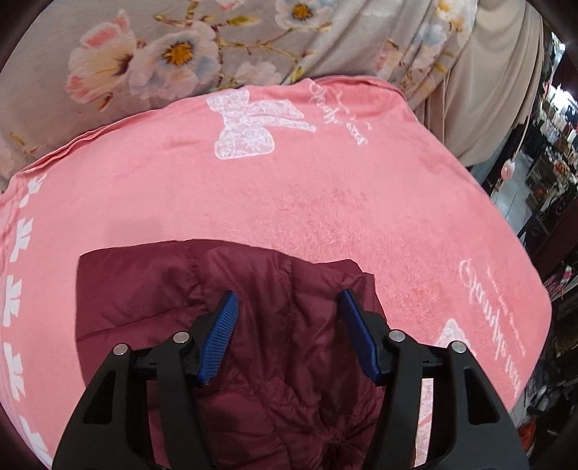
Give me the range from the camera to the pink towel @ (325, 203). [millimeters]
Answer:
313 millimeters
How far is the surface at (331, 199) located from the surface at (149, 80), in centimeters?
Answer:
46.4 centimeters
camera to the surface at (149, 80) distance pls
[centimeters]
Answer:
32.3 centimeters
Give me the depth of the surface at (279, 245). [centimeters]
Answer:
26.8 centimeters
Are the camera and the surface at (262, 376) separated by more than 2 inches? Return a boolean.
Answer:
True
